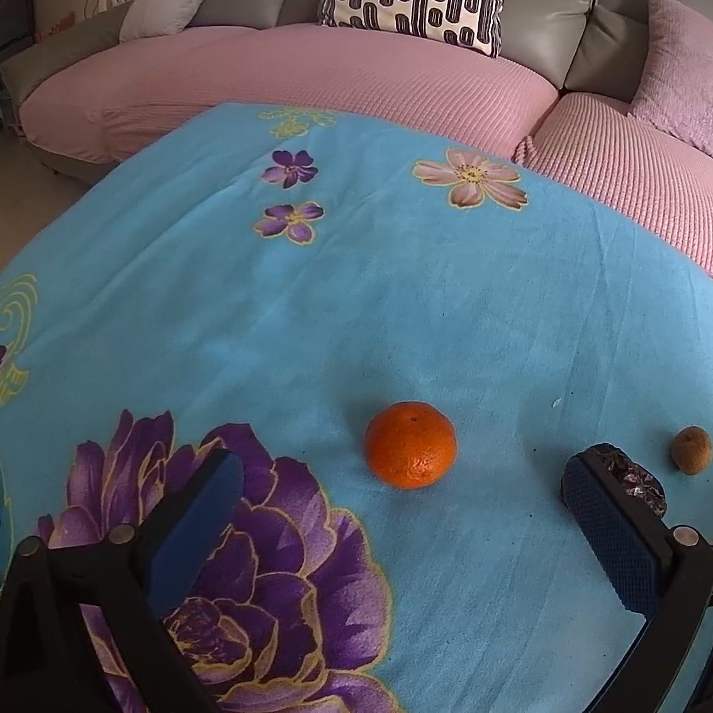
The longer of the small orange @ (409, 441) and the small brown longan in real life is the small orange.
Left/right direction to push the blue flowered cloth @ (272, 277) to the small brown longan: right.
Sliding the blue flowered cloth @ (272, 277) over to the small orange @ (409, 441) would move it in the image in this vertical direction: down.
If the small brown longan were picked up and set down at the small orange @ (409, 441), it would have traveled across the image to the left.
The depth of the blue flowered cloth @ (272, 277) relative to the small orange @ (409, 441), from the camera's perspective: farther.
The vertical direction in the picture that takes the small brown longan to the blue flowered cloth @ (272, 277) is up.
